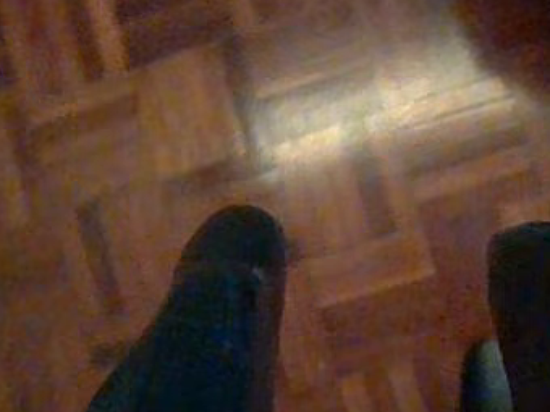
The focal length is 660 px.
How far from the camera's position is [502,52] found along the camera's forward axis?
584 mm

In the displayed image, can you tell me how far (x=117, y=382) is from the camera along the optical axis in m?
0.066

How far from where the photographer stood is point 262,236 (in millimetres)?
91

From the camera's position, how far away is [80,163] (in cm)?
61.4

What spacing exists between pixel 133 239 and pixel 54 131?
4.84 inches

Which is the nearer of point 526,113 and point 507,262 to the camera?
point 507,262

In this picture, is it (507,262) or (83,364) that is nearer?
(507,262)

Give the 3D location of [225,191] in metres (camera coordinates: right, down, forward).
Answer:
(-0.043, -0.013, 0.599)

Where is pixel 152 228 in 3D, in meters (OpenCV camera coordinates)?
(-0.108, 0.020, 0.604)

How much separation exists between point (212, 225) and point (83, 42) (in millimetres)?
570

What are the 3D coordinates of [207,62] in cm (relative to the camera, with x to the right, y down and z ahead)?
(-6.0, -13.1, 60.7)

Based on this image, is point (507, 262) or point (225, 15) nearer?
point (507, 262)

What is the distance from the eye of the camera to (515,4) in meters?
0.585

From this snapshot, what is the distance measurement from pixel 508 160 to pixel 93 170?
14.83 inches

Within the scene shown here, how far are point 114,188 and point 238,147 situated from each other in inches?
4.64

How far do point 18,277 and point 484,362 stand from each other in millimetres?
421

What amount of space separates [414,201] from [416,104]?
89 millimetres

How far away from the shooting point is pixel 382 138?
589 millimetres

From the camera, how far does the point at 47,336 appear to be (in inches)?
23.91

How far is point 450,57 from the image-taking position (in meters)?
0.588

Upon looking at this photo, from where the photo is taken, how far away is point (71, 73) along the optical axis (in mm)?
619
